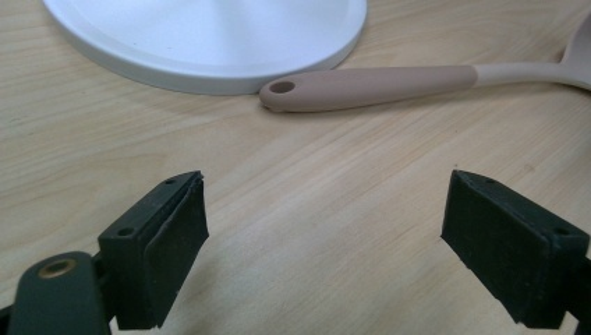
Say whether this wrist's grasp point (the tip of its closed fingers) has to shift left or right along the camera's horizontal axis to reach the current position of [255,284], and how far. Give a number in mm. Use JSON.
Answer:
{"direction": "left", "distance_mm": 25}

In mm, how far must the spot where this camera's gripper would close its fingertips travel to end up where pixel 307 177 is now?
33

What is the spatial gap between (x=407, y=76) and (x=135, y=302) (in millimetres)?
166

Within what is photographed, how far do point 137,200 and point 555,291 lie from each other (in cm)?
13.8

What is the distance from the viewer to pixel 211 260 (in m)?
0.120

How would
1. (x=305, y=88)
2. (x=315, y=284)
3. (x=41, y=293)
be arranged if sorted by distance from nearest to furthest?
(x=41, y=293), (x=315, y=284), (x=305, y=88)

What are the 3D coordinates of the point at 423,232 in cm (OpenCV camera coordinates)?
(5.9, 3.0, 14.1)

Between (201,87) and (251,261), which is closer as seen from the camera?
(251,261)

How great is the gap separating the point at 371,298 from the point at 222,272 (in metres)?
0.060

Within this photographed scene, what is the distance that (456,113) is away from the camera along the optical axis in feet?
0.617

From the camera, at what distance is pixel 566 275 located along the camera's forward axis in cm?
6.1

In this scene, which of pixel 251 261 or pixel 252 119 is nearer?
pixel 251 261

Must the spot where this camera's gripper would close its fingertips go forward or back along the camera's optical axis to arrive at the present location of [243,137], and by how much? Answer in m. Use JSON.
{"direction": "forward", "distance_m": 0.039}

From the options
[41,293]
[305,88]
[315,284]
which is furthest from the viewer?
[305,88]

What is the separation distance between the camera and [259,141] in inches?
6.02

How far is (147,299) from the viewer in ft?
0.210

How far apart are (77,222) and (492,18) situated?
1.083ft

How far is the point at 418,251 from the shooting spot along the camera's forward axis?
13.5cm

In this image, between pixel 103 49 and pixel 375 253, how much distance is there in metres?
0.166

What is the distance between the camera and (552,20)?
27.7cm

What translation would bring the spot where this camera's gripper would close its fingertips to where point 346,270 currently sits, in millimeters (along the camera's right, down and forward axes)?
(12, 35, 13)

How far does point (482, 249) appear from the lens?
0.079 m

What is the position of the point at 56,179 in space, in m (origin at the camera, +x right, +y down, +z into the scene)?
(-0.101, 0.005, 0.127)

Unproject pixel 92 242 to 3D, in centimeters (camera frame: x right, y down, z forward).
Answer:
(-7.8, 2.9, 11.6)

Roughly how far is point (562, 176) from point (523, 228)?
0.151 m

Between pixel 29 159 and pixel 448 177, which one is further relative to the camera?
pixel 448 177

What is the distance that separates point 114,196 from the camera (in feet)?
0.416
